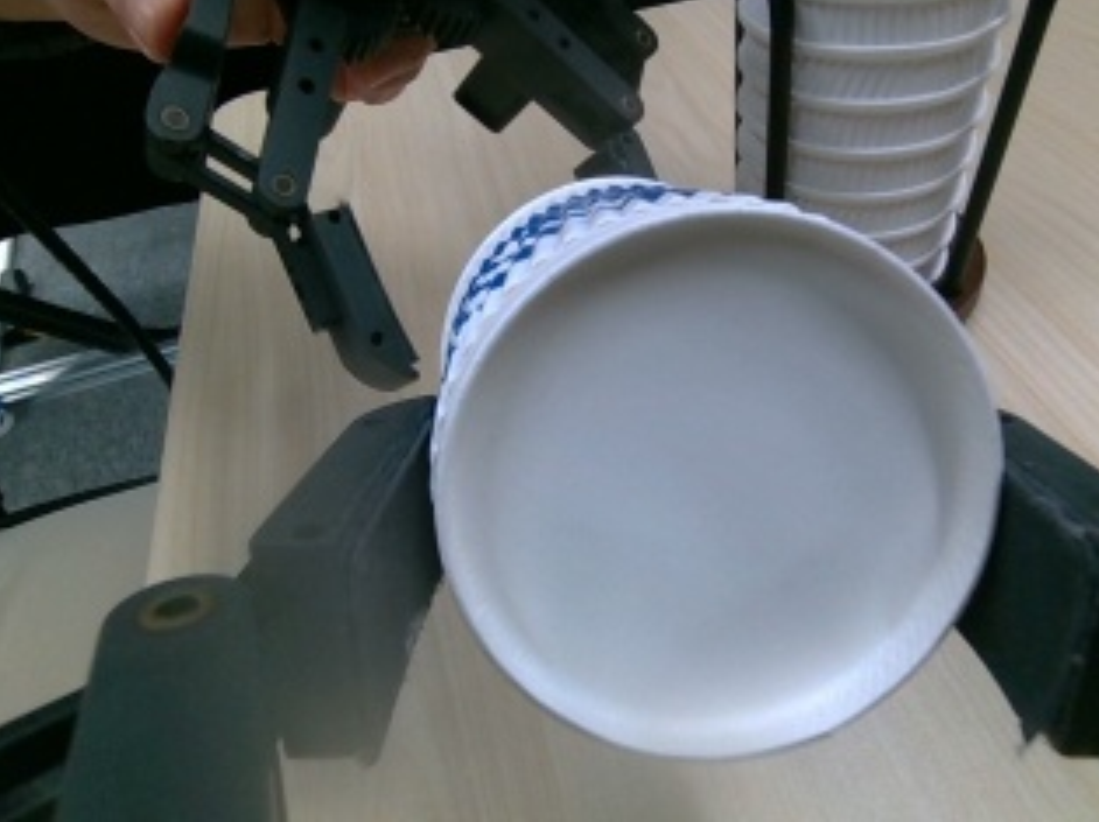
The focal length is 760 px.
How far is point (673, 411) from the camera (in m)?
0.08
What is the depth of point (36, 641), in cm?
32.0
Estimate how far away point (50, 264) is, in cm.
152.6
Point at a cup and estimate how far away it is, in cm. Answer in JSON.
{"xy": [715, 449], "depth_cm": 7.7}
